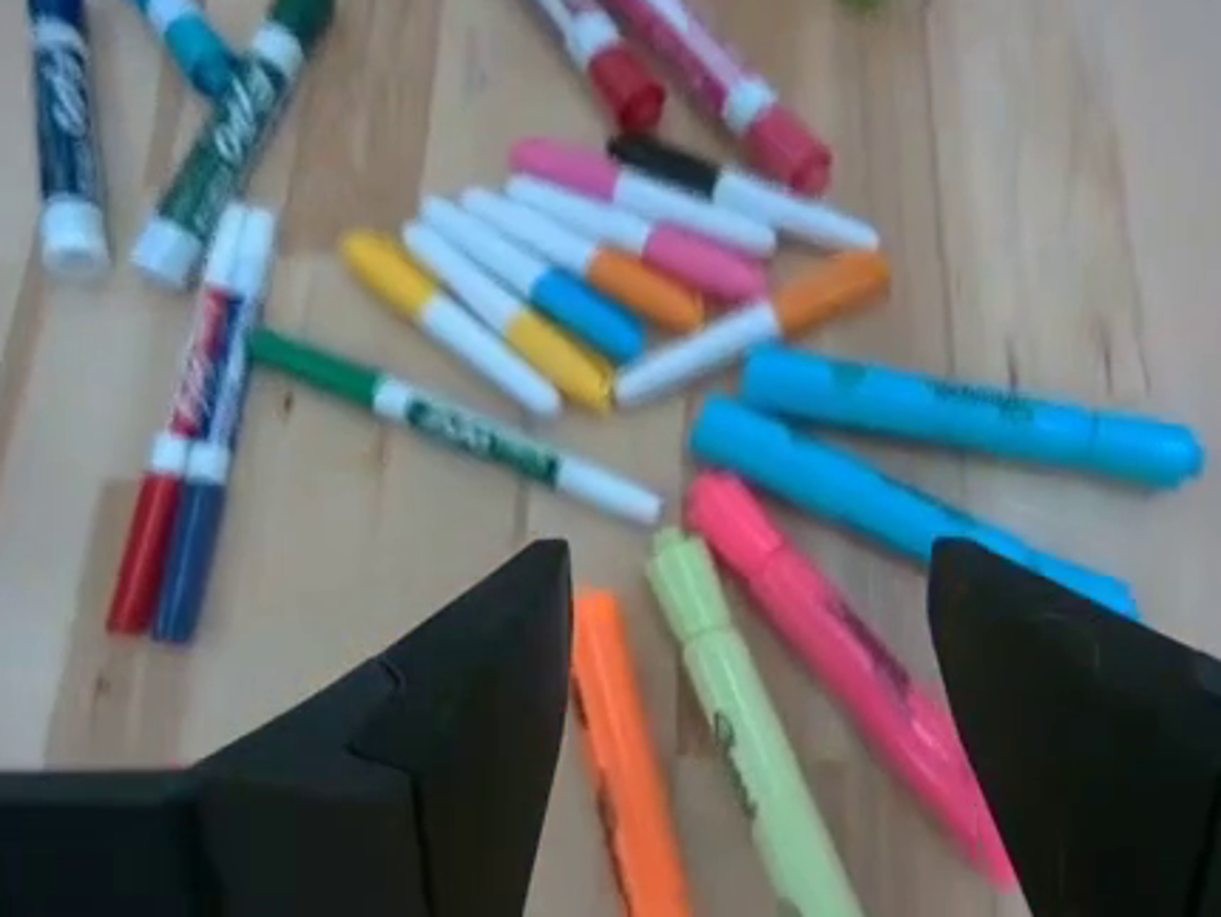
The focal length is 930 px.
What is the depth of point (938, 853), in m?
0.227
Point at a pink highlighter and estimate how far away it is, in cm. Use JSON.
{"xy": [907, 722], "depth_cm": 22.2}
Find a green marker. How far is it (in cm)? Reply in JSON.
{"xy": [251, 103], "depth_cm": 29.8}
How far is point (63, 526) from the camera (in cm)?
27.5
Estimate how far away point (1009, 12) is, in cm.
29.7
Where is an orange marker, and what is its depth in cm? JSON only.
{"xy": [623, 765], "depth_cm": 22.6}
